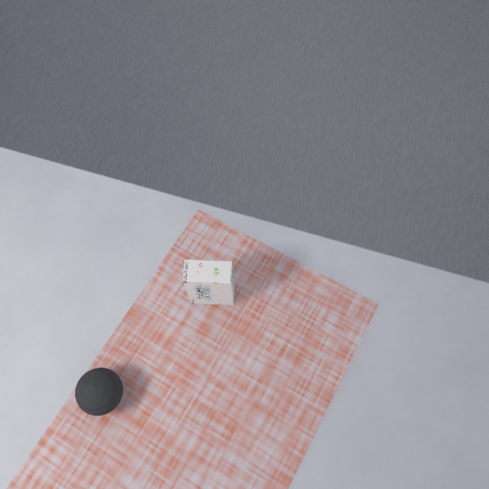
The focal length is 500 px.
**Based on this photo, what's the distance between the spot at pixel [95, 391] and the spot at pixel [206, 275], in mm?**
136 mm

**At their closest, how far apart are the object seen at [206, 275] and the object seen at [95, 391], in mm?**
95 mm

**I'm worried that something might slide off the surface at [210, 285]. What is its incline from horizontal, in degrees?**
89°

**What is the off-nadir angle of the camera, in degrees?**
23°

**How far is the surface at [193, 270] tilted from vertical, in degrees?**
90°

